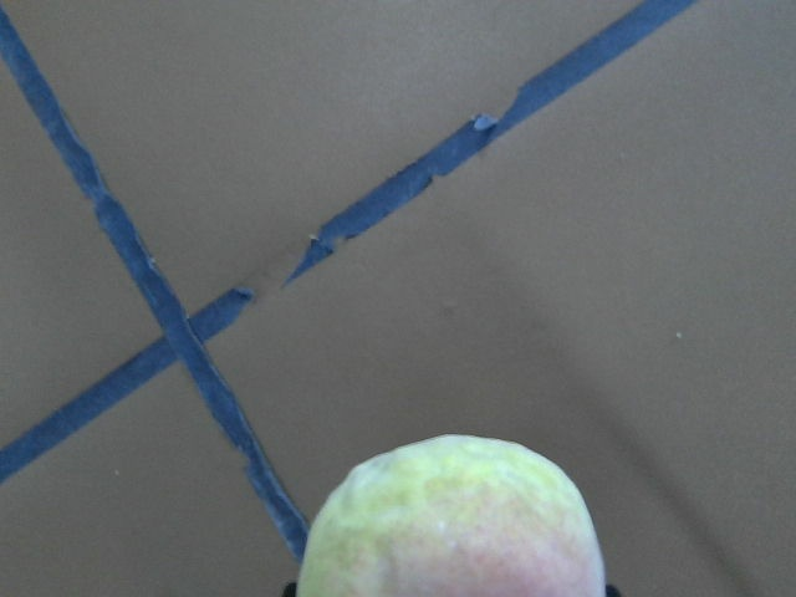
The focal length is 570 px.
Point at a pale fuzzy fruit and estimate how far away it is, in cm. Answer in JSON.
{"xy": [449, 515], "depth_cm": 13.0}
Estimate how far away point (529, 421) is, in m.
0.179
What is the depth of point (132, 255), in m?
0.202
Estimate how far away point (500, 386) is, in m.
0.181
